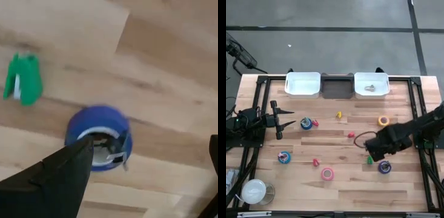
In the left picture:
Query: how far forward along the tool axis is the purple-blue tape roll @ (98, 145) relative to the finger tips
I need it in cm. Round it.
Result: 5cm
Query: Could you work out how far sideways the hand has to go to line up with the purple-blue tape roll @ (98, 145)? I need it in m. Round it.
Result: left: 0.04m
